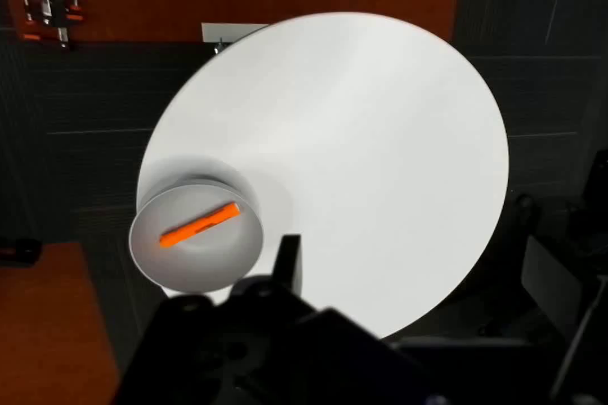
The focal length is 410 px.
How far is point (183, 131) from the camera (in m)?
0.54
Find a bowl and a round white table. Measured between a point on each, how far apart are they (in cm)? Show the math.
Bowl: pixel (208, 268), depth ≈ 61.2 cm
Round white table: pixel (353, 134), depth ≈ 61.0 cm
Gap in the image plane ≈ 29.2 cm
Depth gap = 61.2 − 61.0 = 0.2 cm
Straight-line distance = √(gap in the image plane² + depth gap²) = √(29.2² + 0.2²) = 29.2 cm
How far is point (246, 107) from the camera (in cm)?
55.2
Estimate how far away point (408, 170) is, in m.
0.66
